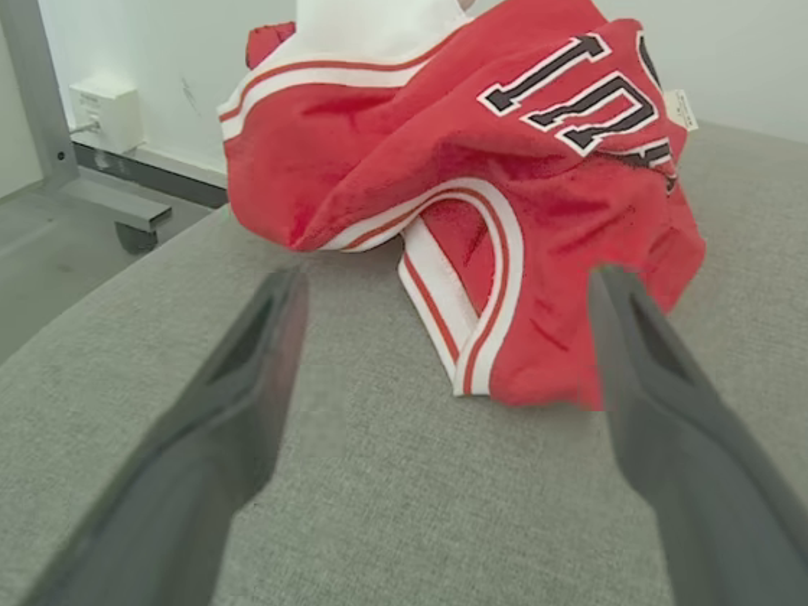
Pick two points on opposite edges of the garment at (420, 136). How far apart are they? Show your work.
Real span ≈ 25.1 cm
Edges: (249, 39), (686, 287)
Span in the image = √((686 − 249)² + (287 − 39)²) = 502 px
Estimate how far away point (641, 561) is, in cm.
22.4
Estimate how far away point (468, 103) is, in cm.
27.0
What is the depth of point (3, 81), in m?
0.85
